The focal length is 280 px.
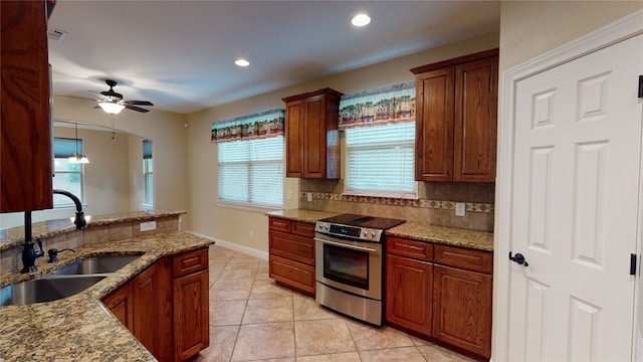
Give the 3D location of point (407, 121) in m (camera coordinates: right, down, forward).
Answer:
(0.90, -0.63, 2.98)

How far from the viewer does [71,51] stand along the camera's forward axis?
2.94 m

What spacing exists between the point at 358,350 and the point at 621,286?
1.76m

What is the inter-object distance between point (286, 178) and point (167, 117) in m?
3.23

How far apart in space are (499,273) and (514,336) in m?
0.40

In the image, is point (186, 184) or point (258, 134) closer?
point (258, 134)

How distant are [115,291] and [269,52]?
2.50 meters

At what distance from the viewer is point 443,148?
2537 mm

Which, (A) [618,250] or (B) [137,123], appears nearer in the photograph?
(A) [618,250]

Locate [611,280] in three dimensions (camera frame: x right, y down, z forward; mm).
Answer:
(1359, 464, 1333)

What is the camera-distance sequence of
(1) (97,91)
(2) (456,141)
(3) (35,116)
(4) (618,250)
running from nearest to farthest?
(3) (35,116) < (4) (618,250) < (2) (456,141) < (1) (97,91)

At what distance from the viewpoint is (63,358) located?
0.85 metres

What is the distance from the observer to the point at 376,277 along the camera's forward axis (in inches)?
104

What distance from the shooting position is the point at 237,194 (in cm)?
514

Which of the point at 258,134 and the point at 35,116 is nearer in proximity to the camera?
the point at 35,116

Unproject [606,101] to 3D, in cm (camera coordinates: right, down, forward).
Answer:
(135, -38, 135)

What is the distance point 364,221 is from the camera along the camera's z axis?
302cm

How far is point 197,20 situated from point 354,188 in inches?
92.5

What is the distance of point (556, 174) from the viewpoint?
1599 mm

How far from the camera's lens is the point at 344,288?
2854 millimetres

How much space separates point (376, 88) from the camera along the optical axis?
3.26 metres

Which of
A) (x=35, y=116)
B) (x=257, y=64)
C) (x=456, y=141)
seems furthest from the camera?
(x=257, y=64)

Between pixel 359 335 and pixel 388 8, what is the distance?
2748mm
